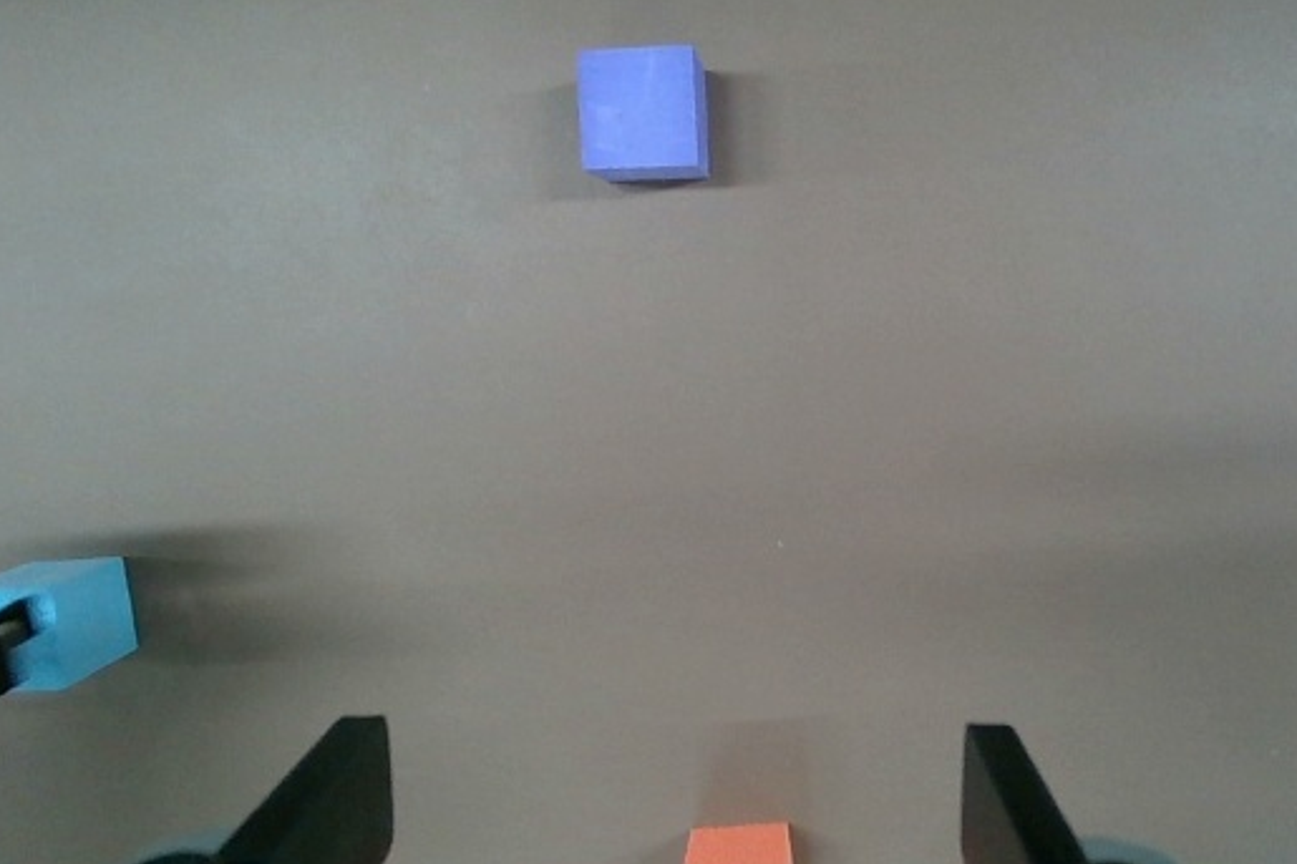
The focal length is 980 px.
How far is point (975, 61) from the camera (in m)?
0.540
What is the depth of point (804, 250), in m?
0.557
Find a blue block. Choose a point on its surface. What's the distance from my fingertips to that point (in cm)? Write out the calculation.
Where the fingertips would meet: at (685, 741), depth ~ 16.4 cm
Blue block: at (645, 117), depth ~ 49.4 cm
Ahead = object depth - fingertip depth = 49.4 - 16.4 = 33.0 cm
Right of the fingertips ~ -4.2 cm
Down from the fingertips ~ -19.6 cm
Total distance = sqrt(ahead**2 + right**2 + down**2) = sqrt(33.0**2 + (-4.2)**2 + (-19.6)**2) = 38.6 cm
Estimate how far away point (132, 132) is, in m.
0.568
